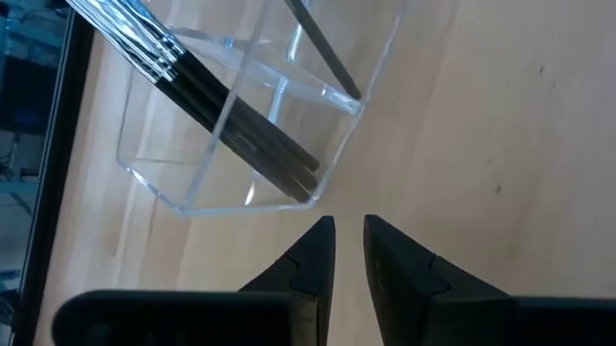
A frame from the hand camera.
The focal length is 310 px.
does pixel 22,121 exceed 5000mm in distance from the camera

no

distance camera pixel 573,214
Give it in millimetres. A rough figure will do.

approximately 104mm

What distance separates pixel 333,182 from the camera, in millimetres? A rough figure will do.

approximately 156mm

